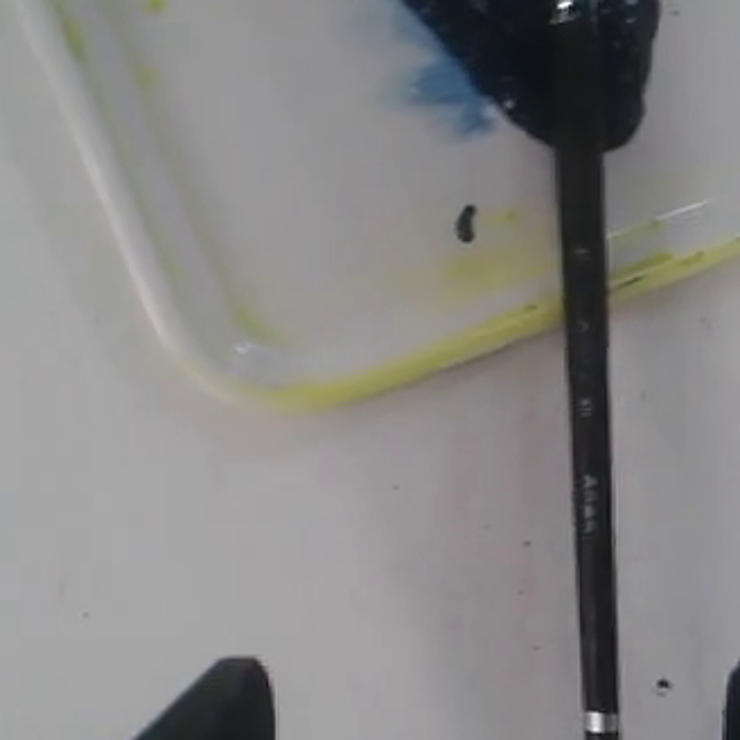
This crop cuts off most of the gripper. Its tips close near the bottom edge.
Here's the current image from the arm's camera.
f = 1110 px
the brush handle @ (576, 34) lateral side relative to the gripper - Right.
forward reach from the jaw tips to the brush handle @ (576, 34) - 21.2 centimetres.
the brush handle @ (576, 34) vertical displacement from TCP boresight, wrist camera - Up by 6.9 centimetres.
